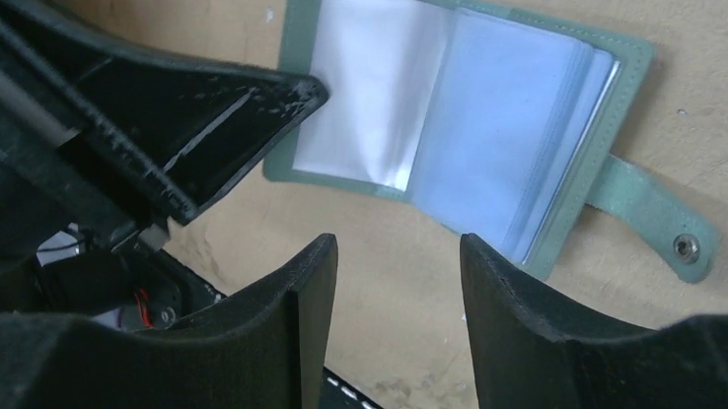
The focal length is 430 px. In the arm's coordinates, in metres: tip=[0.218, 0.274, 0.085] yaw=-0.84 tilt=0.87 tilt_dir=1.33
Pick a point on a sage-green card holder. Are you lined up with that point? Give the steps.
Sage-green card holder: pixel (466, 126)
Going straight down, the gripper lands at: (473, 208)
Offset right in the picture ≈ -0.004 m
Offset up in the picture ≈ 0.037 m
Picture right, in the arm's axes = (cos(yaw), sin(yaw)) = (cos(-0.84), sin(-0.84)) = (0.667, -0.745)
Picture up, in the arm's axes = (-sin(yaw), cos(yaw)) = (0.745, 0.667)
Move = offset right × picture right + offset up × picture up = -0.004 × (0.667, -0.745) + 0.037 × (0.745, 0.667) = (0.025, 0.028) m
Target = tip + move = (0.218, 0.274) + (0.025, 0.028) = (0.243, 0.302) m
Length of the move = √(0.025² + 0.028²) = 0.038 m
Lined up (within 0.02 m)? 0.038 ≥ 0.02, so no
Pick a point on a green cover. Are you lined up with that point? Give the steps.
Green cover: pixel (578, 190)
Going straight down, the gripper lands at: (473, 208)
Offset right in the picture ≈ 0.045 m
Offset up in the picture ≈ 0.013 m
Picture right, in the arm's axes = (cos(yaw), sin(yaw)) = (cos(-0.84), sin(-0.84)) = (0.667, -0.745)
Picture up, in the arm's axes = (-sin(yaw), cos(yaw)) = (0.745, 0.667)
Move = offset right × picture right + offset up × picture up = 0.045 × (0.667, -0.745) + 0.013 × (0.745, 0.667) = (0.040, -0.025) m
Target = tip + move = (0.218, 0.274) + (0.040, -0.025) = (0.258, 0.249) m
Length of the move = √(0.040² + (-0.025)²) = 0.047 m
Lined up (within 0.02 m)? 0.047 ≥ 0.02, so no
